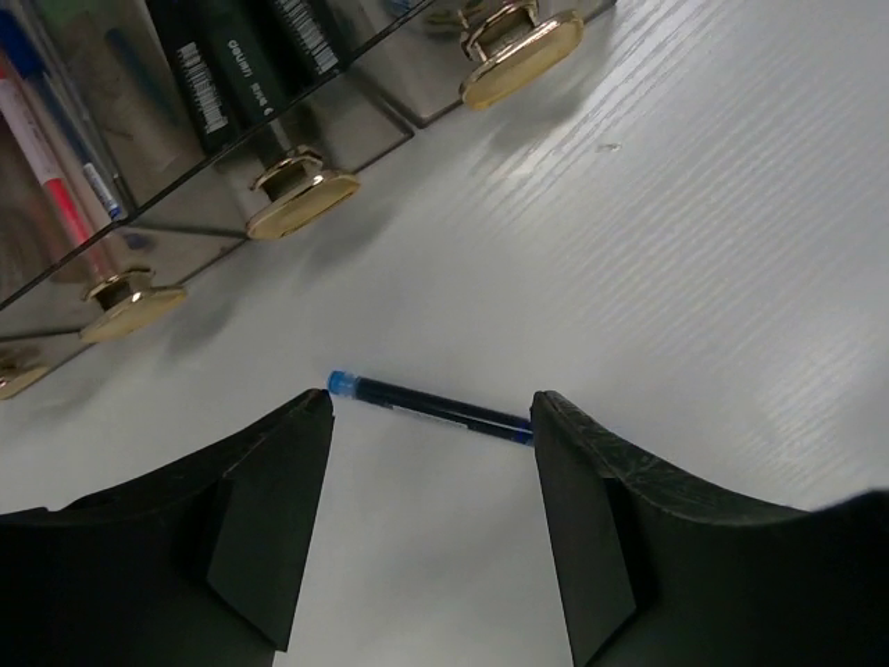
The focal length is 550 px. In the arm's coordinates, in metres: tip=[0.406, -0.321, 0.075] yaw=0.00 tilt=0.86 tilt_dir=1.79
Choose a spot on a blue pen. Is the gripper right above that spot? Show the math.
Blue pen: pixel (25, 63)
Spot straight below the gripper: (470, 375)
Error right in the picture ≈ -0.187 m
Error up in the picture ≈ 0.130 m
Picture right, in the arm's axes = (cos(yaw), sin(yaw)) = (cos(0.00), sin(0.00)) = (1.000, 0.000)
Picture up, in the arm's axes = (-sin(yaw), cos(yaw)) = (0.000, 1.000)
Move = error right × picture right + error up × picture up = -0.187 × (1.000, 0.000) + 0.130 × (0.000, 1.000) = (-0.187, 0.130) m
New position = tip + move = (0.406, -0.321) + (-0.187, 0.130) = (0.219, -0.191) m
Distance to move = √((-0.187)² + 0.130²) = 0.228 m
Lined up (within 0.02 m)? 0.228 ≥ 0.02, so no
